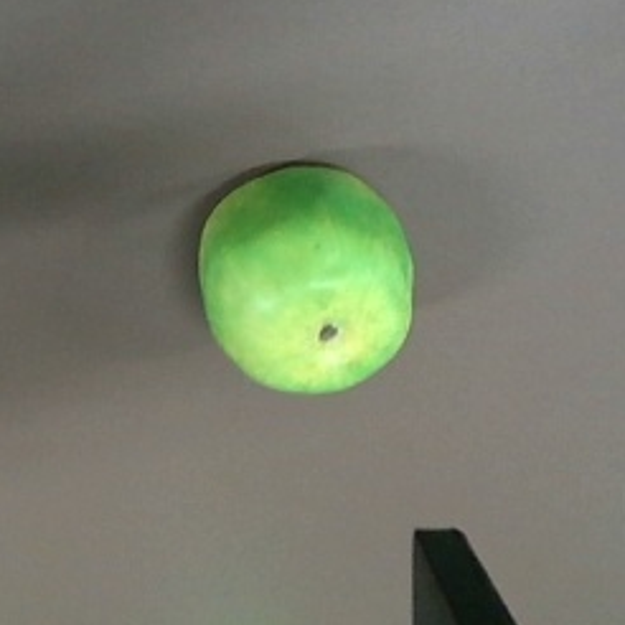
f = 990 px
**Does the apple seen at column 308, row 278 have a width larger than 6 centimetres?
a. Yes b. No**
a. Yes

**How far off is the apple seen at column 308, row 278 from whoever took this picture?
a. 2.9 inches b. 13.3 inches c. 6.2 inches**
b. 13.3 inches

